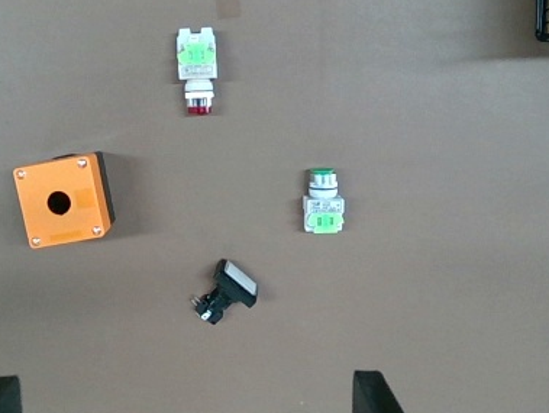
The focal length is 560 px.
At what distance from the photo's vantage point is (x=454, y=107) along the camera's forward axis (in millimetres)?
591

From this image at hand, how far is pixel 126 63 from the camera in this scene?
0.544 meters

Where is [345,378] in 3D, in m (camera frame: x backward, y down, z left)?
(-0.633, 0.188, -0.076)

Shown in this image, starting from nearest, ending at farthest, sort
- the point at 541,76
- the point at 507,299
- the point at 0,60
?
the point at 0,60, the point at 541,76, the point at 507,299

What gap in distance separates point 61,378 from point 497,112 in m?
0.540

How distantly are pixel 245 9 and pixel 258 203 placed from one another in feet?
0.646

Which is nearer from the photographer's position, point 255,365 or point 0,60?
point 0,60

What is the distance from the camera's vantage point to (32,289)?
0.575 meters

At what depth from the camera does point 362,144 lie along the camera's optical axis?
58.7cm

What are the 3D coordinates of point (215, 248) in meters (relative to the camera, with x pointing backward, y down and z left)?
(-0.589, 0.044, 0.063)

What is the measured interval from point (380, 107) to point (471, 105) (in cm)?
9.5

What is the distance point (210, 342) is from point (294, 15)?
13.88 inches

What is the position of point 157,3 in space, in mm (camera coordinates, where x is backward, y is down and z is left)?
(-537, -201, 116)

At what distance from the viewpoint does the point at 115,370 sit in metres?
0.602

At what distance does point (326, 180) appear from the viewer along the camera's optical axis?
0.566 metres

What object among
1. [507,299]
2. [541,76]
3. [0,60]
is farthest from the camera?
[507,299]

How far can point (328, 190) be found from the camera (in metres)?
0.567

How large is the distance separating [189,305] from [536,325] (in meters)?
0.380

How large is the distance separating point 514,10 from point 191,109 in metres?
0.343

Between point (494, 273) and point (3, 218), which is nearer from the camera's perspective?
point (3, 218)

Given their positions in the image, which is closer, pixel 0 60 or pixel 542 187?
pixel 0 60

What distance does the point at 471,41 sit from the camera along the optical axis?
0.580 meters

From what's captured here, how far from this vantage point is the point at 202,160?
1.874 ft
